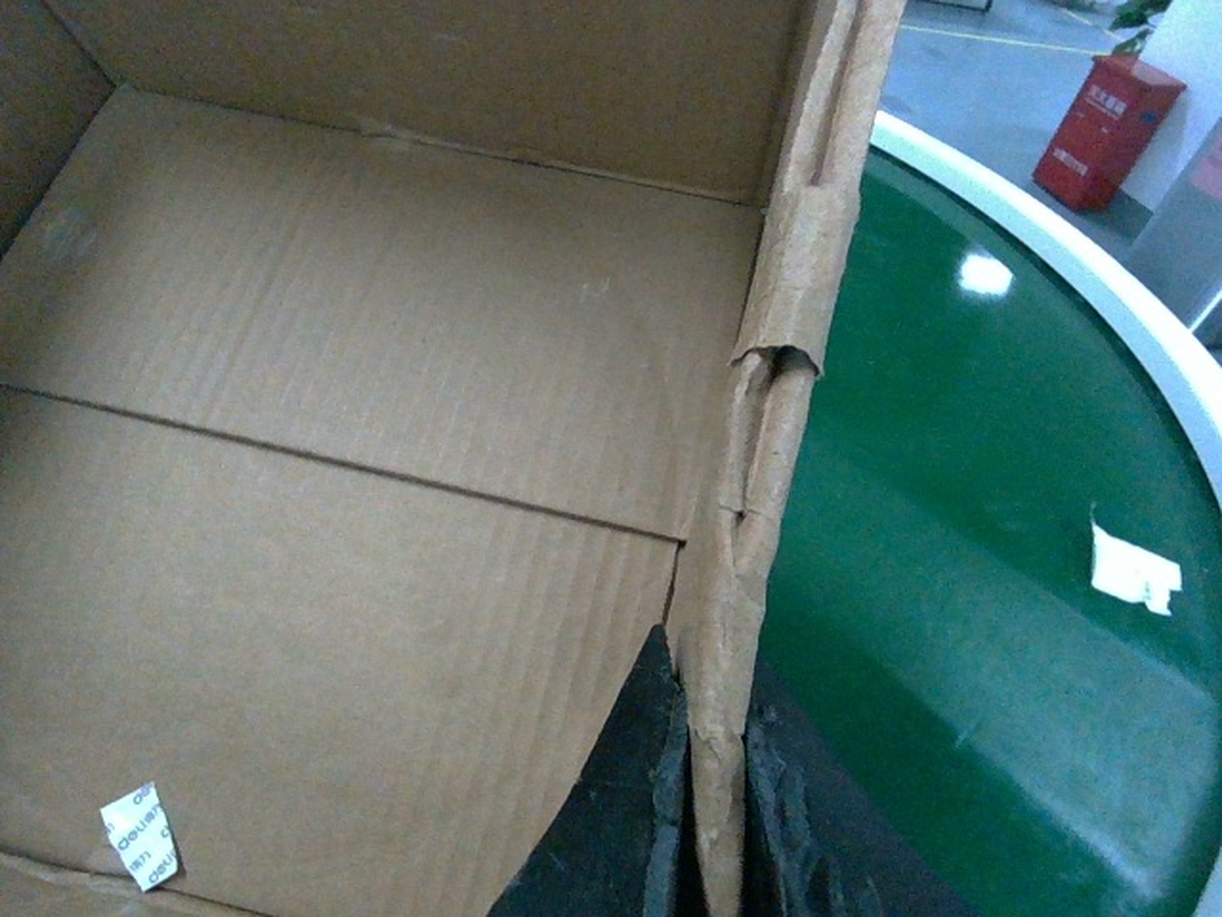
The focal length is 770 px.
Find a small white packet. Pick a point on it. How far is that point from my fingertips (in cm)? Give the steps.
Where the fingertips would meet: at (690, 648), depth ≈ 10.1 cm
Small white packet: at (136, 835), depth ≈ 24.3 cm
Ahead = object depth - fingertip depth = 24.3 - 10.1 = 14.2 cm
Right of the fingertips ≈ -16.3 cm
Down from the fingertips ≈ 9.2 cm
Straight-line distance = sqrt(ahead^2 + right^2 + down^2) = sqrt(14.2^2 + (-16.3)^2 + 9.2^2) = 23.5 cm
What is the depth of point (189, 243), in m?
0.309
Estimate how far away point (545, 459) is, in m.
0.283
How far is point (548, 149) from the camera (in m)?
0.312
